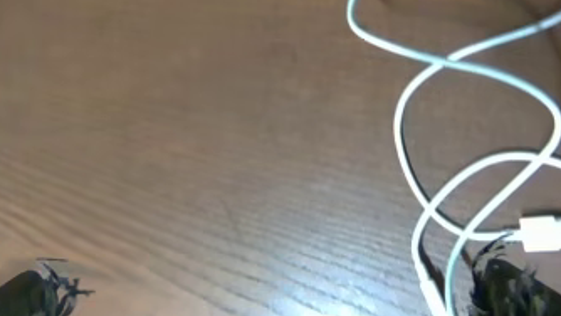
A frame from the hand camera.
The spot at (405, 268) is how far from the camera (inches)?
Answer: 10.3
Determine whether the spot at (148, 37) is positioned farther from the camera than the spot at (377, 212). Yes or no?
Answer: yes
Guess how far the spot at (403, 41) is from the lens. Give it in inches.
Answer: 10.4
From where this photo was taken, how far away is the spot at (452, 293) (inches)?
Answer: 10.0
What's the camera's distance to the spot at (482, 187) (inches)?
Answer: 9.8
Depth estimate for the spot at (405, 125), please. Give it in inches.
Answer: 10.3
